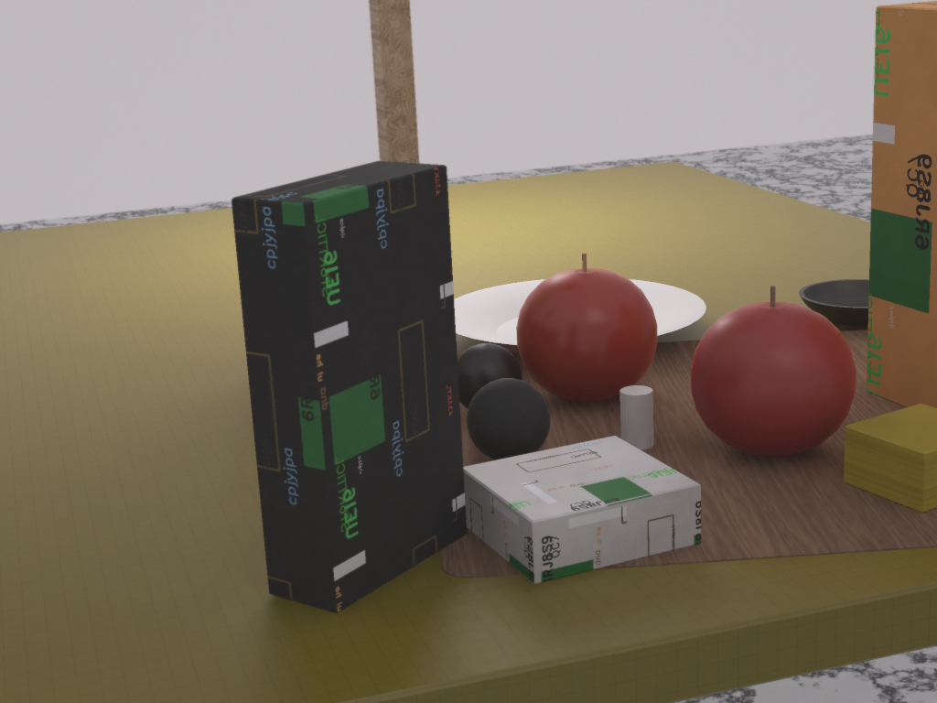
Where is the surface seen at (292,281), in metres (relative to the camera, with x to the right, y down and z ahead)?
(-0.067, -0.027, 0.570)

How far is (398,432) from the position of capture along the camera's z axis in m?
0.623

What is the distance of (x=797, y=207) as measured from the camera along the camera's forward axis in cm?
136.3

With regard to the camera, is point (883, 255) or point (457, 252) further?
point (457, 252)

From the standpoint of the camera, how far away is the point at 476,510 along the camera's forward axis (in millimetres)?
668

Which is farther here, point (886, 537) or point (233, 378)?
point (233, 378)

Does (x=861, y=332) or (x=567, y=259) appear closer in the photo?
(x=861, y=332)

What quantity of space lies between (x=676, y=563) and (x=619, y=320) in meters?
0.208

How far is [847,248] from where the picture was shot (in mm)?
1192

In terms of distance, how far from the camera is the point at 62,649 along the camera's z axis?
23.16 inches

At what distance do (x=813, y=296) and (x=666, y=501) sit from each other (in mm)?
407

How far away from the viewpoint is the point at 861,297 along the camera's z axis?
1013 millimetres

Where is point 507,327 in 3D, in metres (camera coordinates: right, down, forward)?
(0.026, -0.016, 0.998)

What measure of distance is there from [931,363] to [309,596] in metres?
0.369

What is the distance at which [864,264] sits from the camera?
1.139 metres

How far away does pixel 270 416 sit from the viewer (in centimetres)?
59.7

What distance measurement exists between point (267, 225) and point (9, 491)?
0.275 metres
